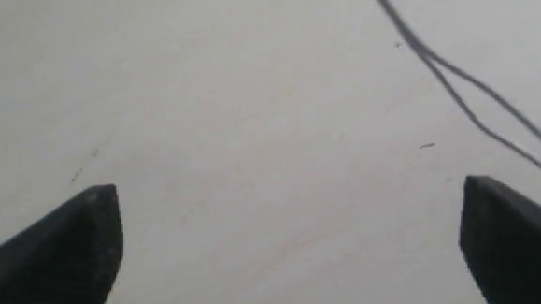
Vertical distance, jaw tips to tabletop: 25.6 cm
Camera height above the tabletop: 37.6 cm
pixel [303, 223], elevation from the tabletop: 0.0 cm
